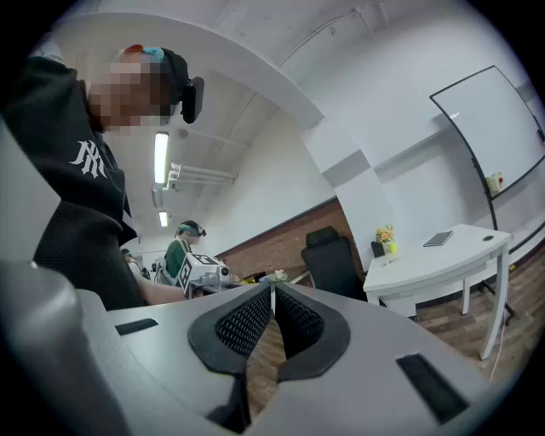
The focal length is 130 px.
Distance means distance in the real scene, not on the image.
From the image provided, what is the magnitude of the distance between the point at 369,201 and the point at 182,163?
3048 mm

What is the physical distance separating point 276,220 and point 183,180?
1.86m

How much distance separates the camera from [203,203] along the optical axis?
355.0cm

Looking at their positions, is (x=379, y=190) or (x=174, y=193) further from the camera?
(x=174, y=193)

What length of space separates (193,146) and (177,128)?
0.65 metres

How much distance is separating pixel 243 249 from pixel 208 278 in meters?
2.64

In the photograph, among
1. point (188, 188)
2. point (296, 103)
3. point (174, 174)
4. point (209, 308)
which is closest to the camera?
point (209, 308)

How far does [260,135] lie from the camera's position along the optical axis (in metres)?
2.02

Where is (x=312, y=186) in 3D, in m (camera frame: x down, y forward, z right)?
(-0.379, 1.428, 0.436)

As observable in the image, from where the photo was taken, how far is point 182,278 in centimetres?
22.3

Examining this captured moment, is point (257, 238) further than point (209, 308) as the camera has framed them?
Yes

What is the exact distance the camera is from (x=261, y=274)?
5.320 ft

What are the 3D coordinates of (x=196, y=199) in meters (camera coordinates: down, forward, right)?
(-0.538, 3.275, -2.210)

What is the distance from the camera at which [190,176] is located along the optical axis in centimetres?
206.4

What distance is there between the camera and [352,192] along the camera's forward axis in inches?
41.83

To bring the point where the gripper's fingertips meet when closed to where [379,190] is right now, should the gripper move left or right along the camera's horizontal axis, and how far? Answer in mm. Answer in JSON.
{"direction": "right", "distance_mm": 894}

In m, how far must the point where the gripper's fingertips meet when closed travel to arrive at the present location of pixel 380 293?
0.70

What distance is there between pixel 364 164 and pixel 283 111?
5.004 ft

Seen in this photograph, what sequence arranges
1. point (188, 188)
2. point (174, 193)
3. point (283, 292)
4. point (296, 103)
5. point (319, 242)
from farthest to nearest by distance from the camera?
point (188, 188) → point (174, 193) → point (319, 242) → point (296, 103) → point (283, 292)

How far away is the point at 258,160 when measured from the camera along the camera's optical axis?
206.8cm

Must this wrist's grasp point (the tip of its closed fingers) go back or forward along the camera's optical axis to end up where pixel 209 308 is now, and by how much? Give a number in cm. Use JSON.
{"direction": "back", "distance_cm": 4.4}

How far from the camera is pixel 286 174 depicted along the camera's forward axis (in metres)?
1.68

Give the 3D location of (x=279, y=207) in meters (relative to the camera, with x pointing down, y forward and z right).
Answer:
(-0.160, 1.792, 0.074)

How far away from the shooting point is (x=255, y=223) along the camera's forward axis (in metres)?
2.19

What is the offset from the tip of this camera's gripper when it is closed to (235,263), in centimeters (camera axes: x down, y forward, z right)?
(109.0, 298.0, -98.6)

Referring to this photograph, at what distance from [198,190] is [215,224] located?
1.07 metres

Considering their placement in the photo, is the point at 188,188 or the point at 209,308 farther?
the point at 188,188
